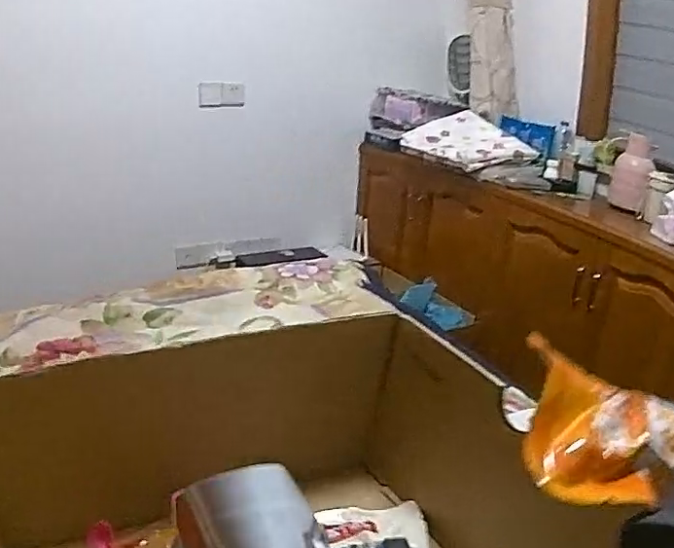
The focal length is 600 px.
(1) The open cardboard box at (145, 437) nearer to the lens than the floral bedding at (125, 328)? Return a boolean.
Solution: True
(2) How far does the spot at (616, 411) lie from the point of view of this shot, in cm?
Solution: 14.1 cm.
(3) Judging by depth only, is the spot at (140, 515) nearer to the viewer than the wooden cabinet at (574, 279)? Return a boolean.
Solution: True
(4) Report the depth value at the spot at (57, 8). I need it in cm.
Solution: Estimated at 166.4 cm.
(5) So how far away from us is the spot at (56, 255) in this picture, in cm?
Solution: Roughly 194.1 cm.
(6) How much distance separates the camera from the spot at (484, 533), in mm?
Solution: It's 329 mm away.
